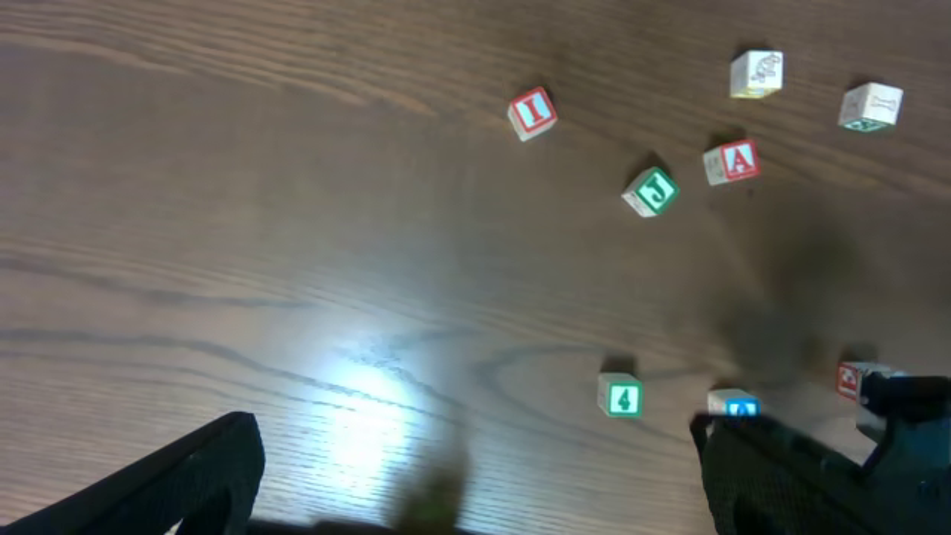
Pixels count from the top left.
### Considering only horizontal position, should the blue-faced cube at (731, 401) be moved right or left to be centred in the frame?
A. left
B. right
A.

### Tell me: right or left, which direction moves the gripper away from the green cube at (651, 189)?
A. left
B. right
A.

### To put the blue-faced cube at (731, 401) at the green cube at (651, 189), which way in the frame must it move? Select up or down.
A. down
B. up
B.

